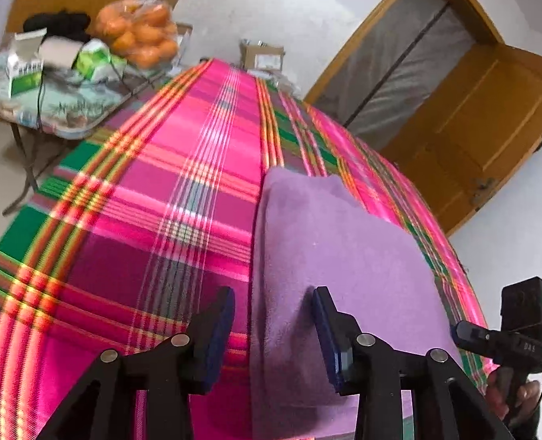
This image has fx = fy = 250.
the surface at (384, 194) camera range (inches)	17.4
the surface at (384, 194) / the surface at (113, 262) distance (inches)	17.9
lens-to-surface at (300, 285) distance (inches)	5.1
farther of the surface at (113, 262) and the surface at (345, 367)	surface at (113, 262)
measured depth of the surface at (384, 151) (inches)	70.8
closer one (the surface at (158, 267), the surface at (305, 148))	surface at (158, 267)
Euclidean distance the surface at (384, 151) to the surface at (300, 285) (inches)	78.2
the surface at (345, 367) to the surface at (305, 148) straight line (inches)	13.0
